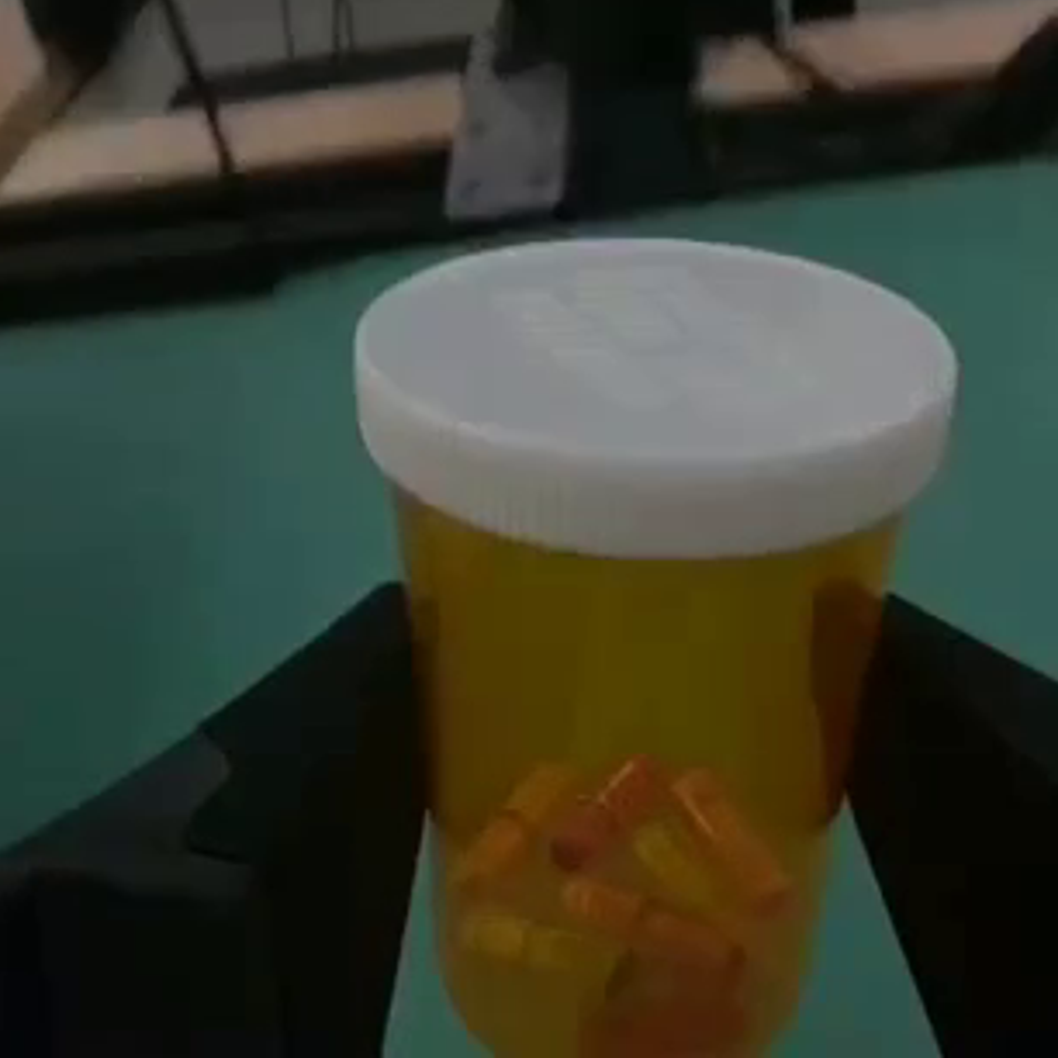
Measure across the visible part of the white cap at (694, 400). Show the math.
Actual size ≈ 4.0 cm
Endpoints: (358, 386), (949, 411)
Size in pixels = √((949 − 358)² + (411 − 386)²) = 592 px
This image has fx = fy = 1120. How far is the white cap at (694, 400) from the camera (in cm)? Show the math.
Depth = focal length × actual size ÷ size in pixels = 1120 × 4.0 ÷ 592 = 7.6 cm
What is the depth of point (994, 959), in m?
0.07
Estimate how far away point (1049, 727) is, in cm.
7.4
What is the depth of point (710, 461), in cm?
6.6
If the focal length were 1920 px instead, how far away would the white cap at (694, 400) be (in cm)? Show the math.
Depth = focal length × actual size ÷ size in pixels = 1920 × 4.0 ÷ 592 = 13.0 cm
